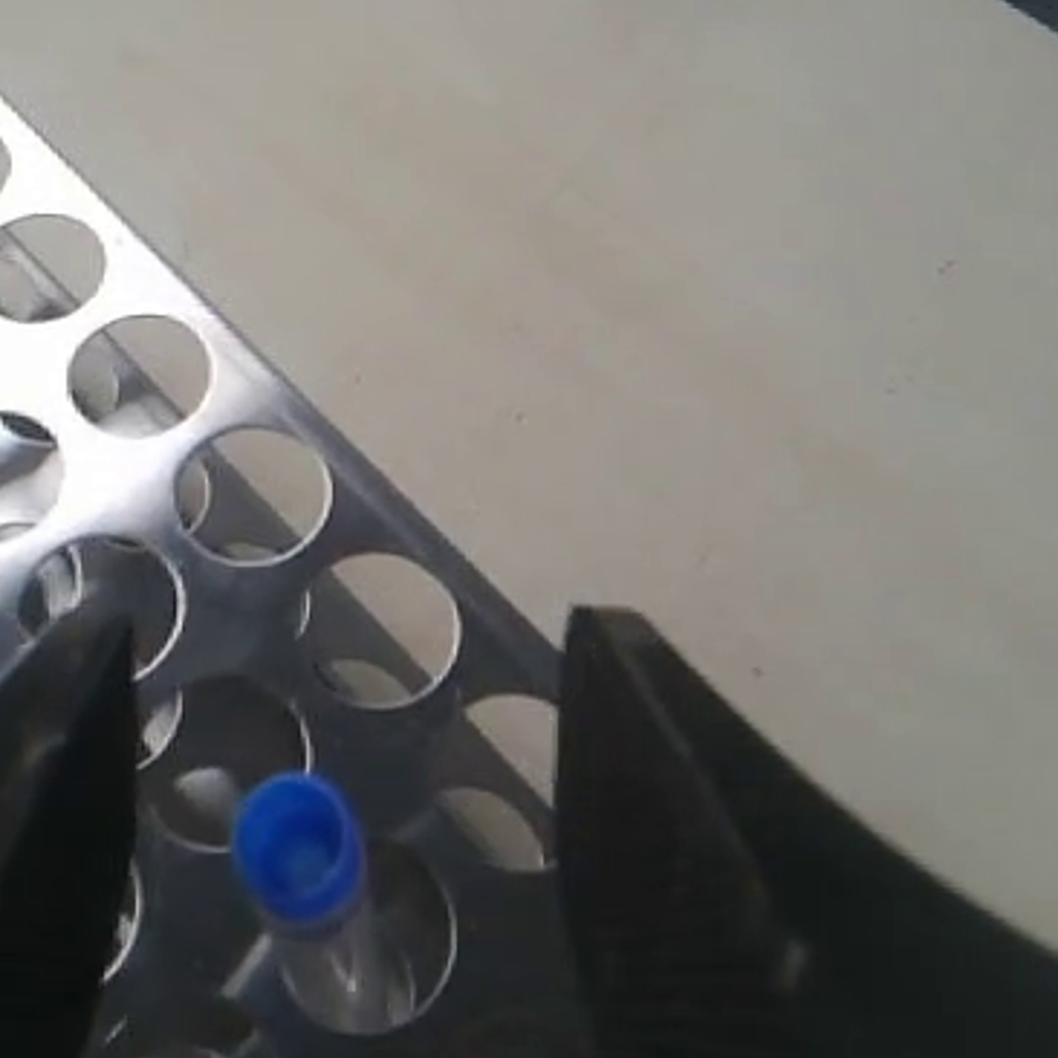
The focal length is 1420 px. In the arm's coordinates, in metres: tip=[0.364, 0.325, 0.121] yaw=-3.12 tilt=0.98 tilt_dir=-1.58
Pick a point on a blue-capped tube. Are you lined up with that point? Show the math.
Blue-capped tube: at (296, 845)
Where the gripper would land if lowered straight down: (340, 784)
Error right in the picture ≈ -0.004 m
Error up in the picture ≈ -0.005 m
Picture right, in the arm's axes = (cos(yaw), sin(yaw)) = (cos(-3.12), sin(-3.12)) = (-1.000, -0.022)
Picture up, in the arm's axes = (-sin(yaw), cos(yaw)) = (0.022, -1.000)
Move = error right × picture right + error up × picture up = -0.004 × (-1.000, -0.022) + (-0.005) × (0.022, -1.000) = (0.004, 0.005) m
Target = tip + move = (0.364, 0.325) + (0.004, 0.005) = (0.368, 0.330) m
Length of the move = √(0.004² + 0.005²) = 0.006 m
Lined up (within 0.02 m)? 0.006 < 0.02, so yes
